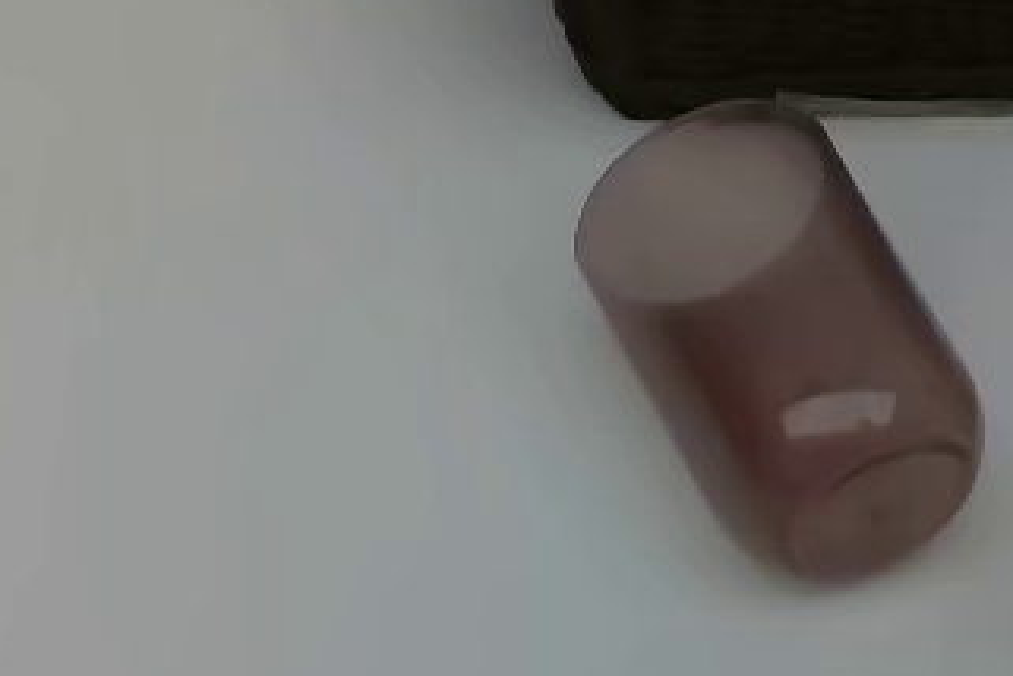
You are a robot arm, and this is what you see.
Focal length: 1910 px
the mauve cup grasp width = 63 mm
